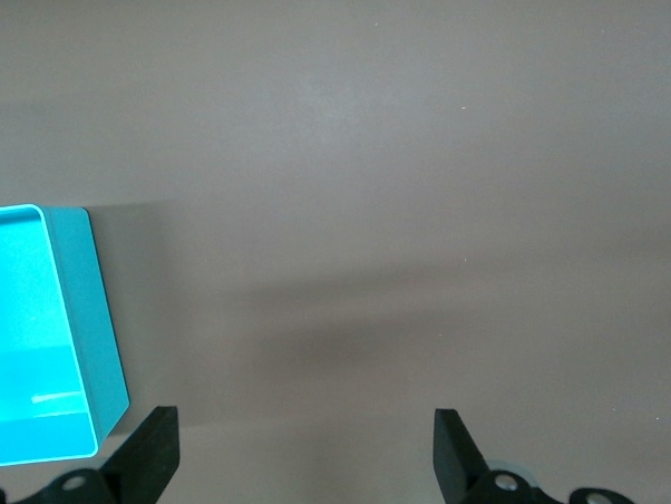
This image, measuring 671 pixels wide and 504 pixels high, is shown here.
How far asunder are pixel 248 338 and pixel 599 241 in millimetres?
496

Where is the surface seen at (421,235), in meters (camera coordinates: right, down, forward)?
(0.115, -0.021, 0.578)

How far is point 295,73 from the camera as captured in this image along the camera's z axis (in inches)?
21.54

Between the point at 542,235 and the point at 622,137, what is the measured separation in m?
0.157

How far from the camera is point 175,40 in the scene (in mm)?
545

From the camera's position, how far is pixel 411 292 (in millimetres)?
592

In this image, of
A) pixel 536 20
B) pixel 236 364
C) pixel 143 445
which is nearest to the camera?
pixel 143 445

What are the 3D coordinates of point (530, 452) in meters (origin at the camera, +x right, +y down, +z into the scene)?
(0.285, 0.294, 0.628)

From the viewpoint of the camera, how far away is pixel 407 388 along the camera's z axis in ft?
2.023

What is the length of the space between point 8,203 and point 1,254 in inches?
2.91

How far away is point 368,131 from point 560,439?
1.704ft

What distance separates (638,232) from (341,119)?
0.420 metres

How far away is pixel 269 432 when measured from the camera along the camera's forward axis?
63.5 centimetres

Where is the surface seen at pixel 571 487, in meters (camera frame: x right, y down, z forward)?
(0.351, 0.351, 0.636)

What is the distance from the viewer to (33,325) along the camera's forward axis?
2.023 feet

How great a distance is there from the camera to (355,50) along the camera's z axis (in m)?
0.540

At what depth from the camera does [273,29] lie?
53.9 centimetres

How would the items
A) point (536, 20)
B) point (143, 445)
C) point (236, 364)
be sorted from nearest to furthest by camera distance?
point (143, 445), point (536, 20), point (236, 364)

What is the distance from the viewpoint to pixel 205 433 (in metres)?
0.639

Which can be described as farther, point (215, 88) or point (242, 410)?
point (242, 410)

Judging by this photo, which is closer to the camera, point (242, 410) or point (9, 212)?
point (9, 212)

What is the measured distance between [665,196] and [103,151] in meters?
0.744
